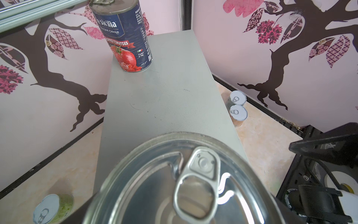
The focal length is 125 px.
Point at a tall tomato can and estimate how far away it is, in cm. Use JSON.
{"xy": [126, 37], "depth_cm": 20.7}
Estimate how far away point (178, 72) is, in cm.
26.2
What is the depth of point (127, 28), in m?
0.200
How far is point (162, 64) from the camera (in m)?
0.277
